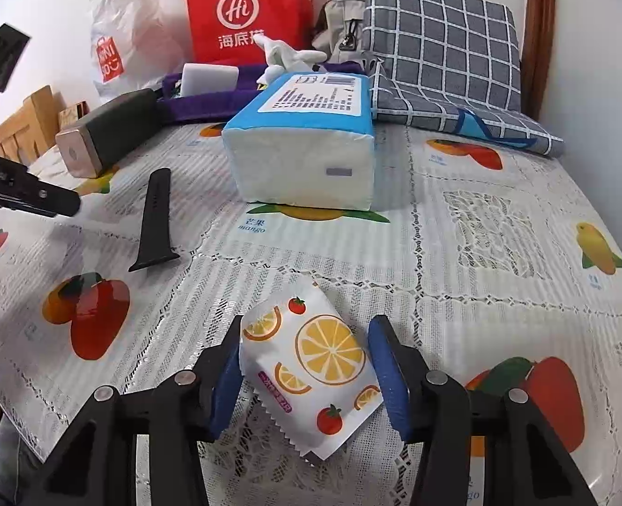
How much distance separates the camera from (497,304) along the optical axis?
0.415ft

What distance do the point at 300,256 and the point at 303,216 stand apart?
33 millimetres

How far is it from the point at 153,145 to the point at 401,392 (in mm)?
344

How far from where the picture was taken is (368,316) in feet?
0.419

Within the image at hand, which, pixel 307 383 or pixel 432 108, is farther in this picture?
pixel 432 108

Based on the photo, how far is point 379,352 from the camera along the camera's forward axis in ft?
0.329

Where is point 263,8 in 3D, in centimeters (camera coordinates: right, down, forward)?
(-8.5, -43.7, 36.6)

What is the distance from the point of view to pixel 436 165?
0.730ft

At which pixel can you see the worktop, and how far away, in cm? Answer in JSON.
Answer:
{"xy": [490, 260], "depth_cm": 14.7}

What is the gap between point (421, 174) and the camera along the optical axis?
0.693 ft

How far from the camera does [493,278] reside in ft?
0.454

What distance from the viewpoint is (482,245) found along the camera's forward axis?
15.6cm

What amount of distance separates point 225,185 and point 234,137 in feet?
0.199

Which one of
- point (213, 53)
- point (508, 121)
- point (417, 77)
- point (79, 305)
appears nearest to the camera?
point (79, 305)

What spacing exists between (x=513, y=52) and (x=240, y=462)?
1.915ft

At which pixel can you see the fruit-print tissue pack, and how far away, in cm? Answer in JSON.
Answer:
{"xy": [312, 372], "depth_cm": 10.8}

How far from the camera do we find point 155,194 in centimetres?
20.2

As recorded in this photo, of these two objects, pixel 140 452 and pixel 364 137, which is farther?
pixel 364 137

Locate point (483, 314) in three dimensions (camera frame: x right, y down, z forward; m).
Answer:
(0.087, 0.031, 0.123)
